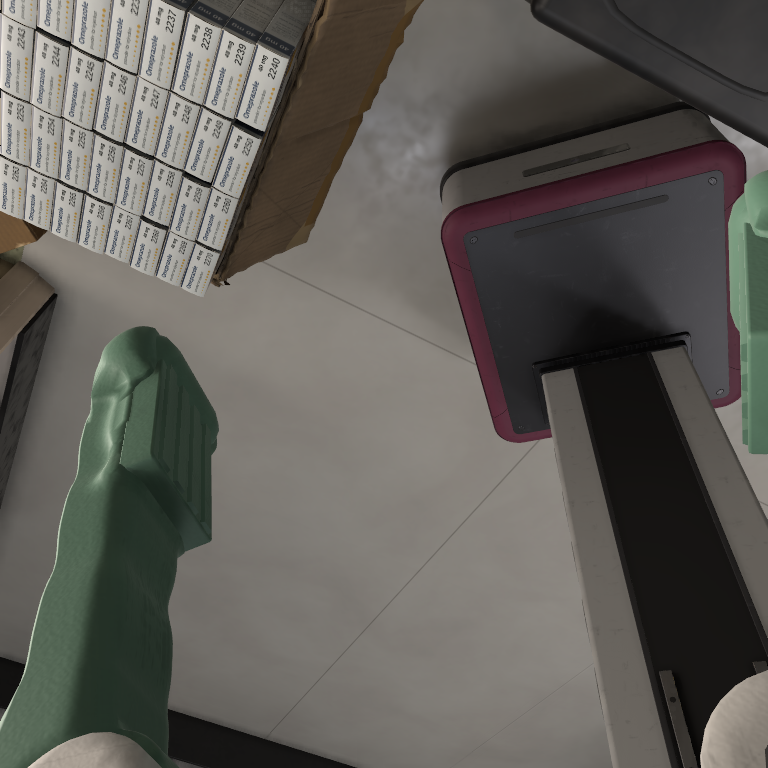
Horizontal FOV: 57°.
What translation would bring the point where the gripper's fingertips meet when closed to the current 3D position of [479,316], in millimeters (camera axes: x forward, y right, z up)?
(875, 126, 84)

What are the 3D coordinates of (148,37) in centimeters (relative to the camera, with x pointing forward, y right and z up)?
(51.3, -17.1, 25.2)

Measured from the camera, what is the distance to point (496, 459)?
1.502m

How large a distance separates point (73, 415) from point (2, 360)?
0.326m

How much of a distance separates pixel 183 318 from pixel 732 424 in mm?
1094

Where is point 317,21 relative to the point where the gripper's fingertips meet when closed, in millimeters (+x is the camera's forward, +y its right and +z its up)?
(389, -60, 257)

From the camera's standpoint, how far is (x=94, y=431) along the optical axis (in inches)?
4.79

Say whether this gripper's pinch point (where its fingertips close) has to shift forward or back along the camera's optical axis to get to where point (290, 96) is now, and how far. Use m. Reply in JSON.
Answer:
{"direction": "forward", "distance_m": 0.436}

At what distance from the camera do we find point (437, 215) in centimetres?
117.7

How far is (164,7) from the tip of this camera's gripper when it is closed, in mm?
469

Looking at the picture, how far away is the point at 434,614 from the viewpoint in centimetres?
185.1

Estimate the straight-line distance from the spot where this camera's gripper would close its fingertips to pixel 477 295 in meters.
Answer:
0.870

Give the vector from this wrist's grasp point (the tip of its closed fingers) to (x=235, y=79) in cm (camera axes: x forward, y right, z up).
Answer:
(39.1, -12.2, 21.5)

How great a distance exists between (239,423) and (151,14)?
1.057 meters

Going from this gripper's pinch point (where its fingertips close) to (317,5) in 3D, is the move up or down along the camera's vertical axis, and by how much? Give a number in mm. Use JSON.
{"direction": "up", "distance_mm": 264}

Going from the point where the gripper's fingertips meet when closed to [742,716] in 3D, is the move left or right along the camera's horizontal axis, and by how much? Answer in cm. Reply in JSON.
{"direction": "right", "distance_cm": 1.6}

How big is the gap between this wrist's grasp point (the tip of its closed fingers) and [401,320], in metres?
1.177

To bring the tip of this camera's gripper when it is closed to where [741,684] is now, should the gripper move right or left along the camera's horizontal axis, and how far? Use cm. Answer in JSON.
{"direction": "right", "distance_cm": 1.7}

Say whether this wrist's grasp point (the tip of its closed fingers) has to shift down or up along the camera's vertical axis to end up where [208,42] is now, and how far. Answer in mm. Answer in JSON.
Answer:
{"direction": "up", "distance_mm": 234}

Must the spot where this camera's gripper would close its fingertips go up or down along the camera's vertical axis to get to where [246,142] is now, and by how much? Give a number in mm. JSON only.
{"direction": "up", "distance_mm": 181}
